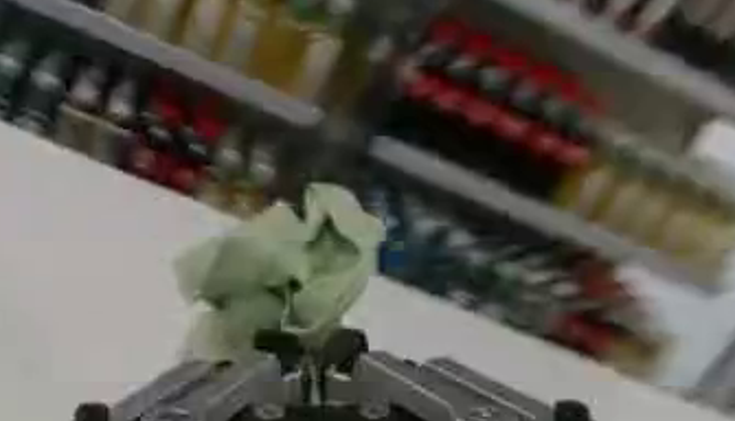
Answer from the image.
Would you say point (1,104) is behind point (558,283), depth-wise, from the camera's view?
no
At what distance from the camera does point (488,281) appear?
The camera is 5.1 ft from point (488,281).
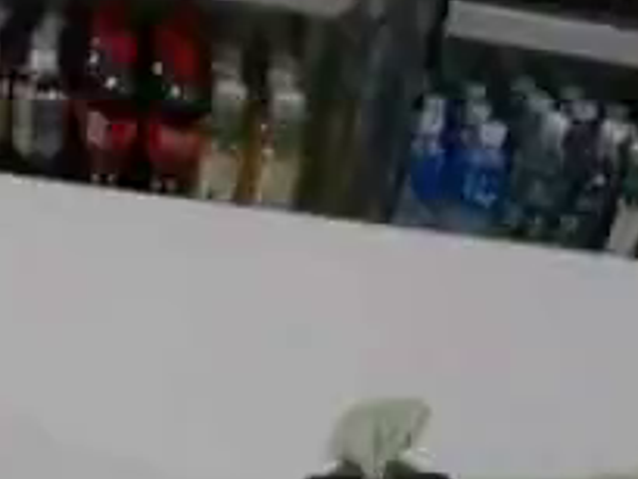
Would you say point (303,41) is behind point (499,427), depth-wise, from the camera's view?
yes
At what distance from the camera does point (35,353) appear?
The camera is 1.2 ft from point (35,353).
